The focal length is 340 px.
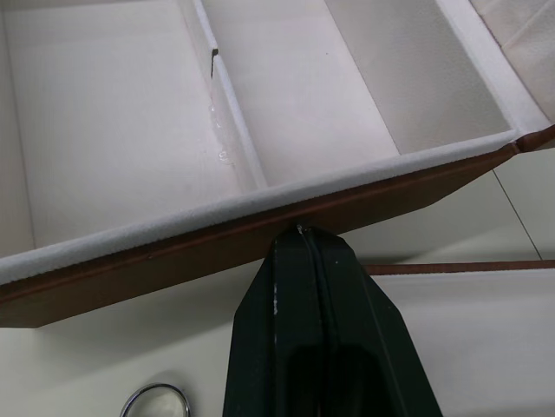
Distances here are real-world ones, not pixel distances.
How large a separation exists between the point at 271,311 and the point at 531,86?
0.129 m

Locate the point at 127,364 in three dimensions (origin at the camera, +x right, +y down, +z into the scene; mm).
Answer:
(-53, 56, 120)

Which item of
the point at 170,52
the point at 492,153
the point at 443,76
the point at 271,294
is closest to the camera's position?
the point at 271,294

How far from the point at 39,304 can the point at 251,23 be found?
0.168 metres

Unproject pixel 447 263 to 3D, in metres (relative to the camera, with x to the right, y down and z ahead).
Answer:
(0.078, 0.026, 0.153)

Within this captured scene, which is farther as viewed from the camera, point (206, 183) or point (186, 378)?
point (206, 183)

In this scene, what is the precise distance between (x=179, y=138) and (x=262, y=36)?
77 mm

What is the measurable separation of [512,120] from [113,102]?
0.165 metres

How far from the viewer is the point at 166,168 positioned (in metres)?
0.151

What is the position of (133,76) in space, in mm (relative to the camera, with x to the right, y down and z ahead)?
(-69, -63, 164)

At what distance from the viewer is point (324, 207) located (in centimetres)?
8.8

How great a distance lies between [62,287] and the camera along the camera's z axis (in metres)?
0.075

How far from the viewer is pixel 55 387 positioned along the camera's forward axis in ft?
0.377

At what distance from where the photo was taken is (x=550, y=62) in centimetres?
11.6

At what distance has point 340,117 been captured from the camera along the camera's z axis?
0.579 feet

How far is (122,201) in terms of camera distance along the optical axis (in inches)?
5.65

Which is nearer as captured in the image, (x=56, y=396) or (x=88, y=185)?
(x=56, y=396)

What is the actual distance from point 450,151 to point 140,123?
0.129m

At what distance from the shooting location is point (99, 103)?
0.156m

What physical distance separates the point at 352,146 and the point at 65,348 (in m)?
0.148

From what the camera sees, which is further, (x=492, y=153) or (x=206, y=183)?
(x=206, y=183)

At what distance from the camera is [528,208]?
180 millimetres

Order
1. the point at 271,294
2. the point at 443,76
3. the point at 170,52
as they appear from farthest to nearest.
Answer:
the point at 170,52 → the point at 443,76 → the point at 271,294
